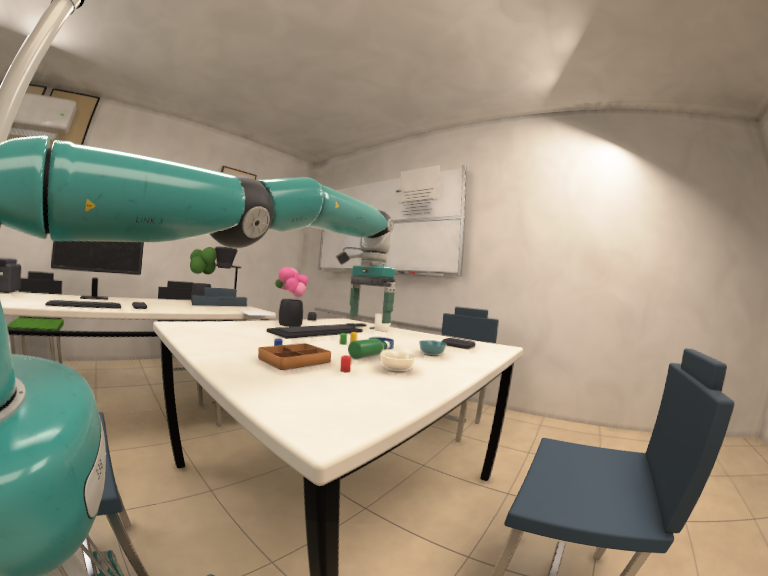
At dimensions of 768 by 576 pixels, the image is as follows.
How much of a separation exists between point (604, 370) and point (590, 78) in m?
2.281

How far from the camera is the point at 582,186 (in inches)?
79.19

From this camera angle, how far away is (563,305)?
6.919 ft

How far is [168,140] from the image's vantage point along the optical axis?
2.428 metres

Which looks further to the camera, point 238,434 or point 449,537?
point 238,434

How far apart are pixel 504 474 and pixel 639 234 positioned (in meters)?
1.993

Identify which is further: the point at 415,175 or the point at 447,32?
the point at 415,175

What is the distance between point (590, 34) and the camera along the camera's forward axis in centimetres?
110.4

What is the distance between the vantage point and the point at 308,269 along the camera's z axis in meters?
4.011

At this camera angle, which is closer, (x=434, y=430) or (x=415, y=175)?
(x=434, y=430)

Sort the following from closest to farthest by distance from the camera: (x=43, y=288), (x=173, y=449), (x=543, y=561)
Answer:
(x=543, y=561)
(x=173, y=449)
(x=43, y=288)

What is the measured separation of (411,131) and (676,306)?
3048 millimetres

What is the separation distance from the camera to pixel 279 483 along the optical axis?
116.8 centimetres

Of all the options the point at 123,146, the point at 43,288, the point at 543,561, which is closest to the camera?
the point at 543,561

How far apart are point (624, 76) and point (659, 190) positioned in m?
0.934

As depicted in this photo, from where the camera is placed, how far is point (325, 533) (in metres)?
0.384

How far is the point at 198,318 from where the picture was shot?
151.7 cm

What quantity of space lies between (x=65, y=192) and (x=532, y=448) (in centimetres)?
224.0

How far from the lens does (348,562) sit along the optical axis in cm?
74.2

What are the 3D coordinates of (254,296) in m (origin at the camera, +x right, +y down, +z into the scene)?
(-1.636, 0.107, 3.564)

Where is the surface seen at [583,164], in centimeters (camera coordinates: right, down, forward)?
(167.6, -103.7, 199.4)

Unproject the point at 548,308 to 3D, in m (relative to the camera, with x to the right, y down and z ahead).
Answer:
(1.332, 0.166, 2.185)

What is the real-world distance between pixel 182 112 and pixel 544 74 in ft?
11.534
